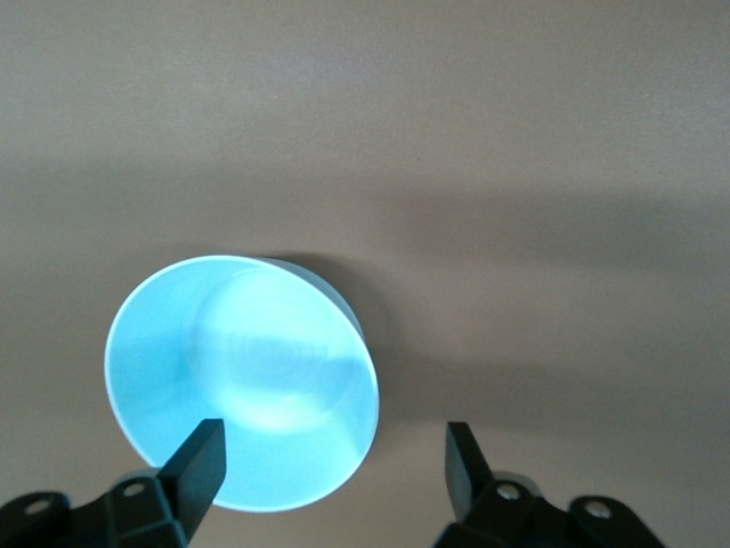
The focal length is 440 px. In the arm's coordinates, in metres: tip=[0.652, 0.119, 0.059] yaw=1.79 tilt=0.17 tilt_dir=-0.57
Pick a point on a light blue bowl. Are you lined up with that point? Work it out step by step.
Light blue bowl: pixel (246, 341)
Going straight down, the gripper lands at: (357, 375)
Error right in the image ≈ -0.057 m
Error up in the image ≈ 0.012 m
Image right, in the arm's axes = (cos(yaw), sin(yaw)) = (cos(1.79), sin(1.79)) = (-0.217, 0.976)
Image up, in the arm's axes = (-sin(yaw), cos(yaw)) = (-0.976, -0.217)
Move = error right × image right + error up × image up = -0.057 × (-0.217, 0.976) + 0.012 × (-0.976, -0.217) = (0.001, -0.058) m
Goal = tip + move = (0.652, 0.119) + (0.001, -0.058) = (0.653, 0.061) m
Length of the move = √(0.001² + (-0.058)²) = 0.058 m
Lined up (within 0.02 m)? 0.058 ≥ 0.02, so no
